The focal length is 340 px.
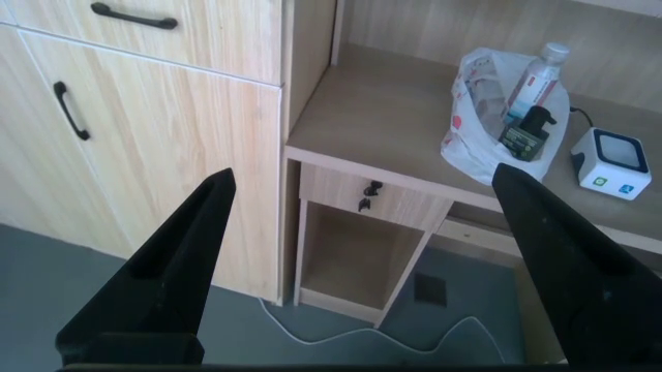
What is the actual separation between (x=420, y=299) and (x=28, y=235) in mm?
1140

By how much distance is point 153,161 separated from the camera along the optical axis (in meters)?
0.624

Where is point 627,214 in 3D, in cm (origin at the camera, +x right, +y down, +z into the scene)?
(47.1, 3.5, 54.0)

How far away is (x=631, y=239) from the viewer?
52.0 cm

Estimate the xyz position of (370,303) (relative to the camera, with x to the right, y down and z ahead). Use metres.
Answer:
(0.110, 0.293, 0.903)

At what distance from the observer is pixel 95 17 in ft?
1.502

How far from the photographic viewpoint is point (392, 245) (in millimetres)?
991

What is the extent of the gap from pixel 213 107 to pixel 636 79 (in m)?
0.847

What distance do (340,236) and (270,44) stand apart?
664 mm

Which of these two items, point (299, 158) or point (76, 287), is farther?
point (76, 287)

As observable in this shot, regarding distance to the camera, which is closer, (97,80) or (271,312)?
(97,80)

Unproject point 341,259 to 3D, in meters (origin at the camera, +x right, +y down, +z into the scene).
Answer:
(0.036, 0.191, 0.964)

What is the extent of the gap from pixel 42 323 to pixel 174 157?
0.626 metres

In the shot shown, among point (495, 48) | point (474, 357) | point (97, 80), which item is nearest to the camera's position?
point (97, 80)

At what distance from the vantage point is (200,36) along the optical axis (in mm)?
446

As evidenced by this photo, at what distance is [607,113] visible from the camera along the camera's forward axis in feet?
2.389

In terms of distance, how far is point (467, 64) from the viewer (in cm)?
57.8

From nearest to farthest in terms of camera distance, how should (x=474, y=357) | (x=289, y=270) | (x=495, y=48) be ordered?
(x=495, y=48) < (x=289, y=270) < (x=474, y=357)

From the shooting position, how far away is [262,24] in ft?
1.377

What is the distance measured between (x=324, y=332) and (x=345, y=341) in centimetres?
6.3

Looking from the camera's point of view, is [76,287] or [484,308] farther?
[484,308]

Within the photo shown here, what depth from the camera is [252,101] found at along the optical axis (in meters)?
0.497

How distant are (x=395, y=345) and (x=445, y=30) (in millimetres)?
796
